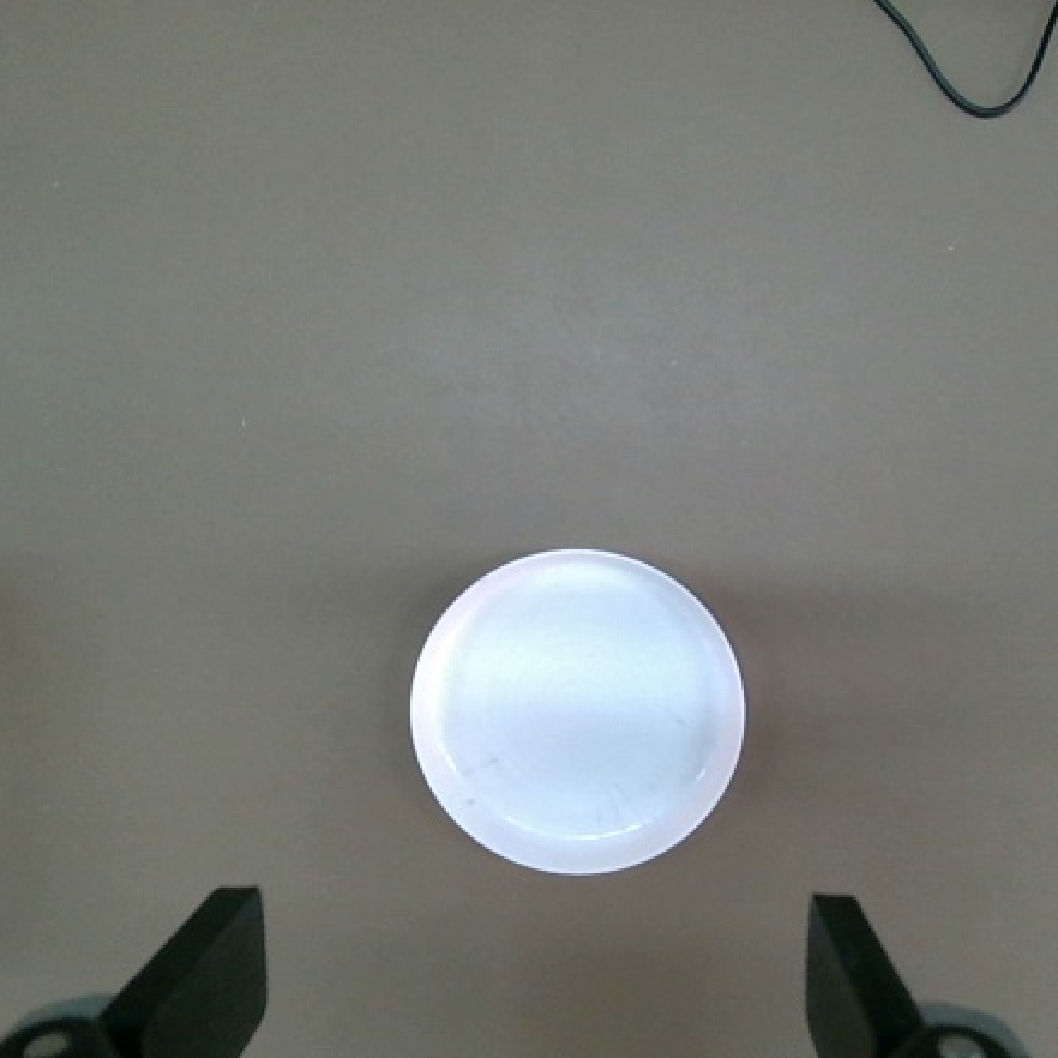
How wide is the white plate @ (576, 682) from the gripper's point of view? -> Maybe 18.6 cm.
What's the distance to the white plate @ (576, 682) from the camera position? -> Approximately 53.0 cm.
